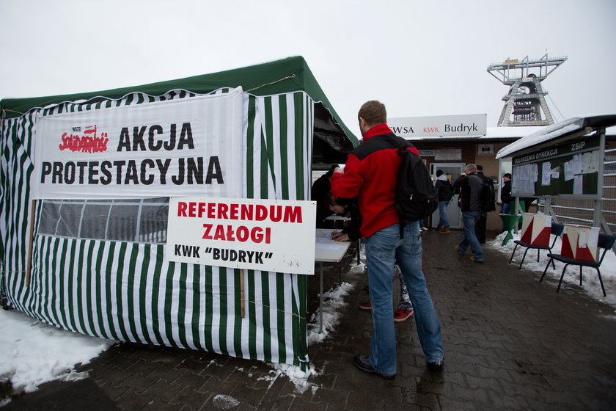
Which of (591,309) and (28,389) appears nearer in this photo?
(28,389)

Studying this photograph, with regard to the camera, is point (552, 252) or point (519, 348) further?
point (552, 252)

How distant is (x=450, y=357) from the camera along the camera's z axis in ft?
8.27

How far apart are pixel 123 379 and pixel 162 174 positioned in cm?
169

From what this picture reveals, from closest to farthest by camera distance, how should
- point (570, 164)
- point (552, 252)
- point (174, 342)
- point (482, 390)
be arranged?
point (482, 390), point (174, 342), point (570, 164), point (552, 252)

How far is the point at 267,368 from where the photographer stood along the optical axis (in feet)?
7.79

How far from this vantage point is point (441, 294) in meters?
4.03

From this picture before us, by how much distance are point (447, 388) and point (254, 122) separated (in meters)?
2.52

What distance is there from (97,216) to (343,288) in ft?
10.3

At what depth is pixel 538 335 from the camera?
9.52ft

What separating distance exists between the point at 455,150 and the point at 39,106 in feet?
35.4

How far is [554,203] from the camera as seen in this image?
8.19 m

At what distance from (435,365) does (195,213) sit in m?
2.34

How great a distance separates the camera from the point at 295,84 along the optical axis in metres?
2.21

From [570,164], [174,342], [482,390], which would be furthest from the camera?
[570,164]

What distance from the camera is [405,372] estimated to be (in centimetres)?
232

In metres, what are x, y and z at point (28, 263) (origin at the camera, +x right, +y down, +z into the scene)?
(-3.08, 0.63, 3.18)

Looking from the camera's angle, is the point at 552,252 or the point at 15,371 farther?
the point at 552,252

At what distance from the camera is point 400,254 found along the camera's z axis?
2270 millimetres

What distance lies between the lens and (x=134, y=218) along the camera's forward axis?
2.73m

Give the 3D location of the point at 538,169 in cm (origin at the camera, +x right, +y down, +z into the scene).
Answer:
(482, -74, 604)

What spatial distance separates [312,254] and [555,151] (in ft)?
18.9

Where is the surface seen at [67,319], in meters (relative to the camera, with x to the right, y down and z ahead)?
(-2.42, 1.15, 2.90)
